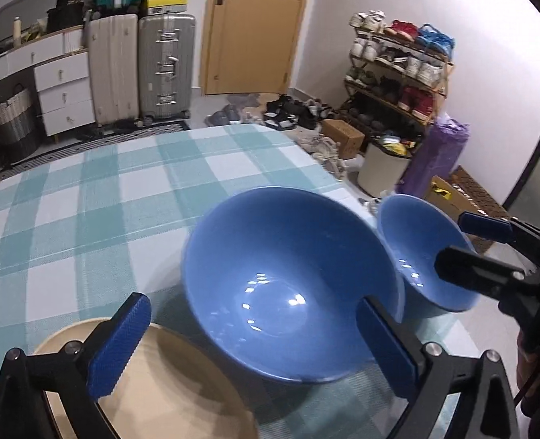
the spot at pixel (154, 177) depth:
41cm
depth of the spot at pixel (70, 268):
24cm
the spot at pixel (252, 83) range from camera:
254cm
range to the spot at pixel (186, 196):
39cm
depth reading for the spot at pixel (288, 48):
240cm
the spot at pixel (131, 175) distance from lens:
40cm
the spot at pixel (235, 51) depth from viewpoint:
215cm
